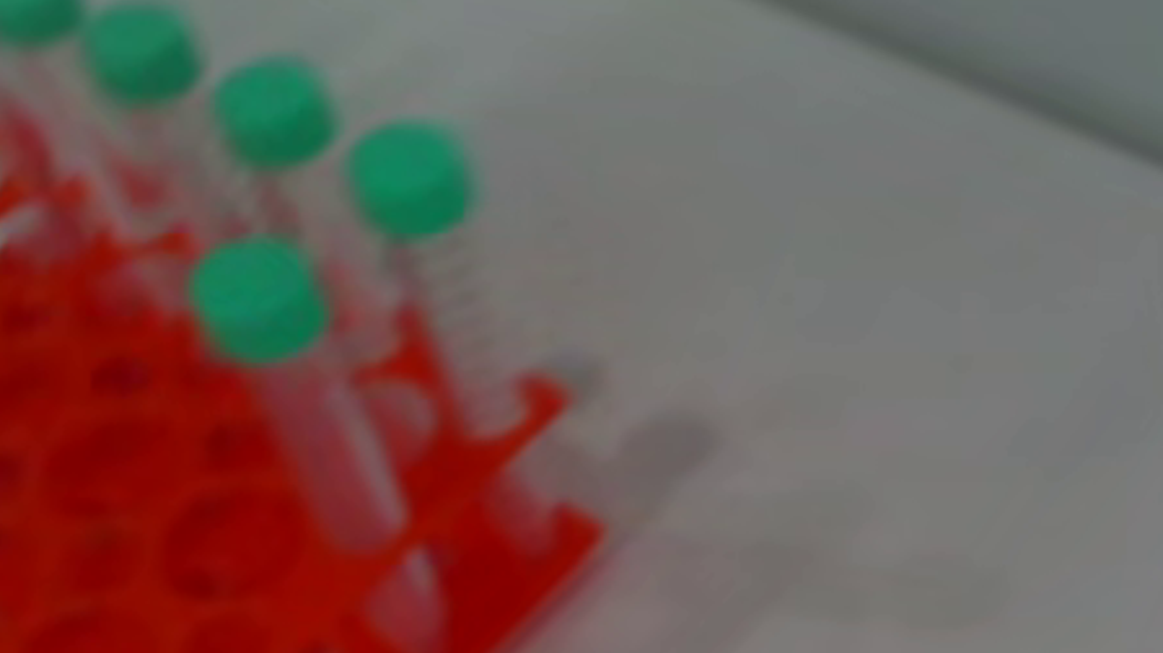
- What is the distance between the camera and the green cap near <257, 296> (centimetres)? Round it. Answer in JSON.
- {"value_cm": 26}
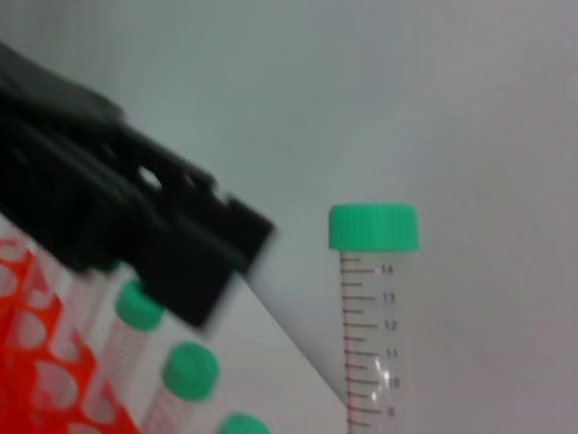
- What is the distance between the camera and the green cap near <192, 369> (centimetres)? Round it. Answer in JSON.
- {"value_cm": 27}
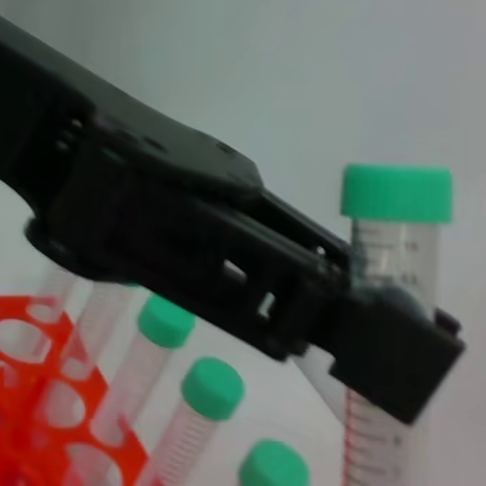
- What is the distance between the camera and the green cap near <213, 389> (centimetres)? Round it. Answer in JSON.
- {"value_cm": 29}
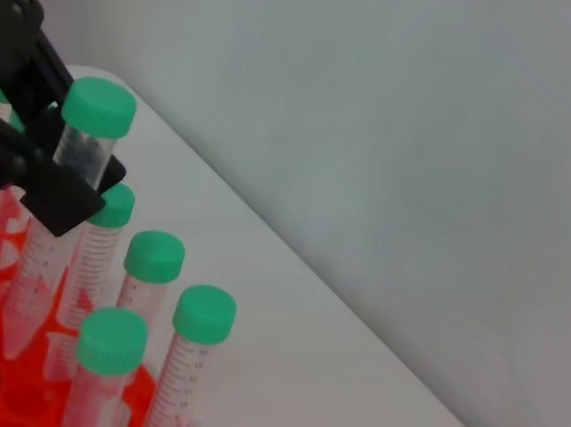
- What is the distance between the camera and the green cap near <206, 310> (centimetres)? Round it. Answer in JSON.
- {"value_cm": 24}
